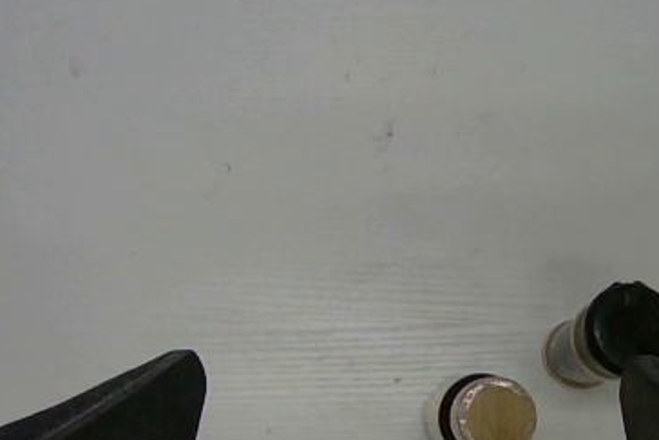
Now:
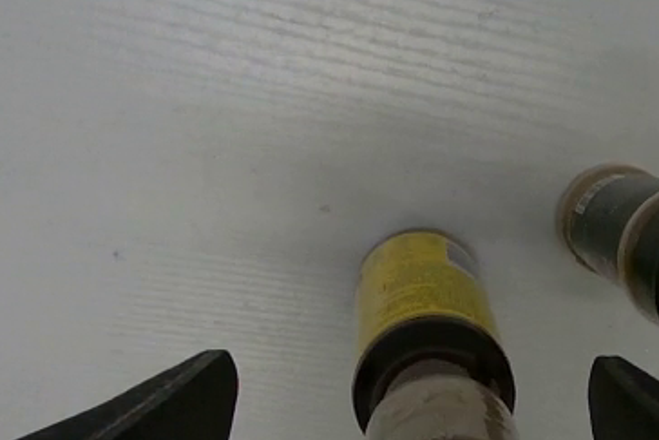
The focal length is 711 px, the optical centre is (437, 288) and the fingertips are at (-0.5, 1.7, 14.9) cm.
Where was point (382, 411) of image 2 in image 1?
[456, 403]
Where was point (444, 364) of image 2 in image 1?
[488, 378]
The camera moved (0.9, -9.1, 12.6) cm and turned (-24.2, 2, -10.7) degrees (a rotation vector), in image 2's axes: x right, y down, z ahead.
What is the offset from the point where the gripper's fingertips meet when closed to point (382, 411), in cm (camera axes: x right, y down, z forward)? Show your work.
Same point in image 1: (456, 403)
Lens distortion: small
Corrected for the turn = (456, 403) rotated by (24.2, -2, 10.7) degrees = (438, 98)
Disparity in y = 98 - 411 = -313 px
Pixels from centre = 98 - 288 = -190 px
Depth = (focal length * move down - pixels from centre * move ahead) / disparity = (711 * (-9.1) - (-190) * 12.6) / (-313) = (-6470.1 - (-2394)) / (-313) = -4076.1 / (-313) = 13.0 cm
Right of the camera = (x - centre x) * depth / focal length = (382 - 437) * 13.0 / 711 = -1.0 cm
Down from the camera = (y - centre y) * depth / focal length = (411 - 288) * 13.0 / 711 = 2.2 cm
From the fingertips = (right, down, depth) - fingertips = (-1.0, 2.2, 13.0) - (-0.5, 1.7, 14.9) = (-0.5, 0.5, -1.9) cm
Between the fingers? maybe
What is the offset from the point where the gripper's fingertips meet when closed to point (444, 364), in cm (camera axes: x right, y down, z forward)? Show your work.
Same point in image 1: (488, 378)
Lens distortion: small
Corrected for the turn = (488, 378) rotated by (24.2, -2, 10.7) degrees = (475, 79)
Disparity in y = 79 - 364 = -285 px
Pixels from centre = 79 - 288 = -209 px
Depth = (focal length * move down - pixels from centre * move ahead) / disparity = (711 * (-9.1) - (-209) * 12.6) / (-285) = (-6470.1 - (-2633.4)) / (-285) = -3836.7 / (-285) = 13.5 cm
Right of the camera = (x - centre x) * depth / focal length = (444 - 437) * 13.5 / 711 = 0.1 cm
Down from the camera = (y - centre y) * depth / focal length = (364 - 288) * 13.5 / 711 = 1.4 cm
From the fingertips = (right, down, depth) - fingertips = (0.1, 1.4, 13.5) - (-0.5, 1.7, 14.9) = (0.6, -0.3, -1.4) cm
Between the fingers? maybe
